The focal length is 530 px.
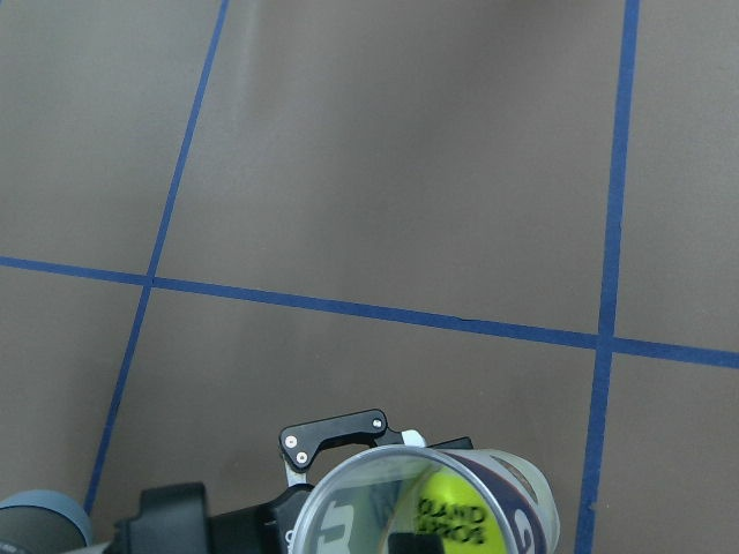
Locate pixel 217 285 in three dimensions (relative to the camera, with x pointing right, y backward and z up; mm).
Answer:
(-137, -480, -10)

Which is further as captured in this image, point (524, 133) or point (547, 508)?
point (524, 133)

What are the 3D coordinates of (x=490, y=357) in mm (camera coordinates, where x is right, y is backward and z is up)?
(86, -379, -58)

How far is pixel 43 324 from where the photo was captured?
21.51 inches

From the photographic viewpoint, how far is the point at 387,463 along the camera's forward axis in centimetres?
21.7

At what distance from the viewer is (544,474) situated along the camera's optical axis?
0.35m

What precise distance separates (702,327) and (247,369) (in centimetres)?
33.6

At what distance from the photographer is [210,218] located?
19.74 inches

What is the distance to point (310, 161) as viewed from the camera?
47.7 centimetres

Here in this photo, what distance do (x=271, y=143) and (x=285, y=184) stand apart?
1.84 inches

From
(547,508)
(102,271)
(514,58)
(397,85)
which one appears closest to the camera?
(547,508)

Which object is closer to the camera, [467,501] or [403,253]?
[467,501]

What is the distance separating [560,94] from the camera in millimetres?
408

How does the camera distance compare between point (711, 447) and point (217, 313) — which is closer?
point (711, 447)

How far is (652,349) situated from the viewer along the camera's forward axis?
0.34 meters

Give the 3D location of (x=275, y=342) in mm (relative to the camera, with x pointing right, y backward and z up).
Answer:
(-79, -444, -56)

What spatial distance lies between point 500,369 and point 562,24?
27.6 centimetres

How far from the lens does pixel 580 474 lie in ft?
1.12

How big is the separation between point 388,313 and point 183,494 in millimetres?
239

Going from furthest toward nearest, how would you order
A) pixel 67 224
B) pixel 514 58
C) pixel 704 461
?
1. pixel 67 224
2. pixel 514 58
3. pixel 704 461

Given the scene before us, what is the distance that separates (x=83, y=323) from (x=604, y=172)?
1.607 ft

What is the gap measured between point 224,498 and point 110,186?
0.34 metres

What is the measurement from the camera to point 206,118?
53.5cm
